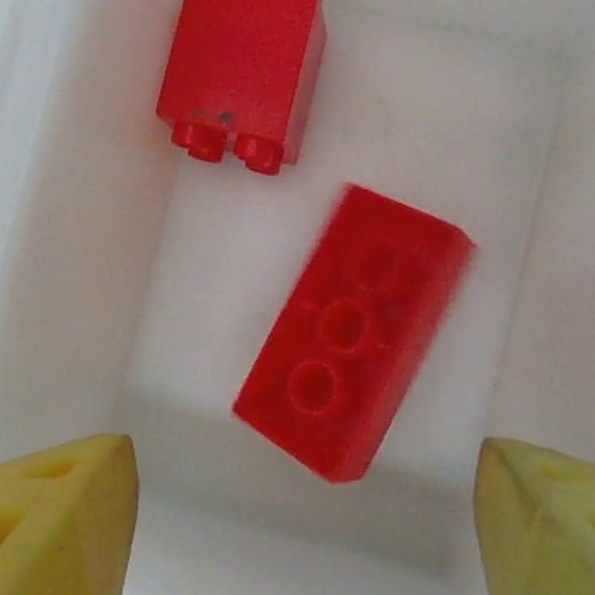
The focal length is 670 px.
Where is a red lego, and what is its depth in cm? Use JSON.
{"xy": [345, 348], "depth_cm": 13.8}
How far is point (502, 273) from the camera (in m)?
0.178
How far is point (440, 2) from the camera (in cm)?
16.7
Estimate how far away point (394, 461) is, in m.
0.177
